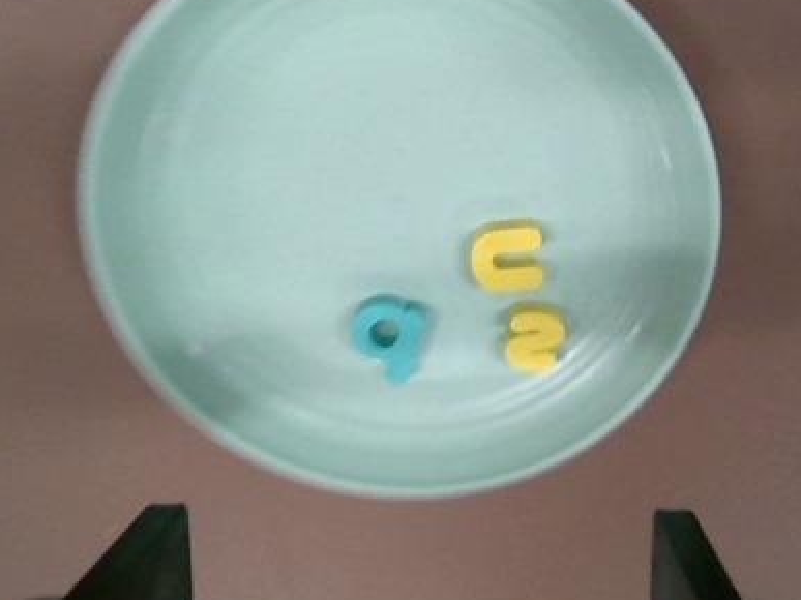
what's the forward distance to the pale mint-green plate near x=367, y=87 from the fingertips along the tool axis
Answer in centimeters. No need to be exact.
around 10 cm
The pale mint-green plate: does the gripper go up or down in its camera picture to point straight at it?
up
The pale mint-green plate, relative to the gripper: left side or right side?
left
